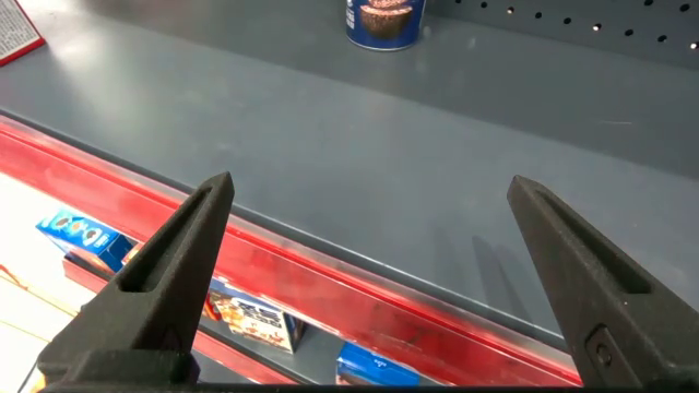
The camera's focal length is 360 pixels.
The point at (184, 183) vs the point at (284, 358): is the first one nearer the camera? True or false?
true
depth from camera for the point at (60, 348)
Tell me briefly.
Measured from the camera, the point at (60, 348) is 6.4 cm away.
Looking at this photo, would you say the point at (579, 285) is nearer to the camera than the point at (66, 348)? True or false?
false
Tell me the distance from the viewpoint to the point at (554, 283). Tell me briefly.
From where the picture was taken, the point at (554, 283) is about 10.0 cm away.
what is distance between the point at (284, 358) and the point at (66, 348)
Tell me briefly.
The point at (66, 348) lies at a distance from the point at (284, 358) of about 47.5 cm.
